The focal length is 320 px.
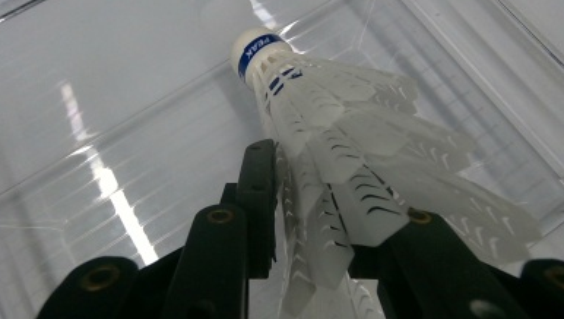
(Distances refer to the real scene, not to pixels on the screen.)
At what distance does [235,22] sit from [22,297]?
17.0cm

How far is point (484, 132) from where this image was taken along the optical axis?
0.518ft

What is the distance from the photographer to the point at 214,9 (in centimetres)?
17.6

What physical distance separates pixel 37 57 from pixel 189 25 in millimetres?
86

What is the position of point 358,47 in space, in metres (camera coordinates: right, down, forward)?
(0.041, -0.060, 0.170)

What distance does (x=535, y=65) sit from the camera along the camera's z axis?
0.166 meters

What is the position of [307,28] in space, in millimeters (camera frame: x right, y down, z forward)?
(14, -71, 173)

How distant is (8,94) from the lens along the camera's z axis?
166 millimetres

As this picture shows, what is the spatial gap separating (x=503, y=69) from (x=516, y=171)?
5.4cm

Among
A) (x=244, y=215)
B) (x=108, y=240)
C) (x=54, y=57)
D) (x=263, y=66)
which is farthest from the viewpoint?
(x=54, y=57)

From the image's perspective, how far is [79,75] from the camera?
16.8 centimetres

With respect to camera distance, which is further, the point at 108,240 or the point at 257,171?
the point at 108,240

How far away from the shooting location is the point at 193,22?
0.571 ft

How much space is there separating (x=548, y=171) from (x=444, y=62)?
0.236ft

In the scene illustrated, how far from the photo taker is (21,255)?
0.146m

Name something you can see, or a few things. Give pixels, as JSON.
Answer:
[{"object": "white shuttlecock", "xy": [332, 144]}]

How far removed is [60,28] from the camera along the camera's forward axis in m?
0.175

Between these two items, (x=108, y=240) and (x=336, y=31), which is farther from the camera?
(x=336, y=31)
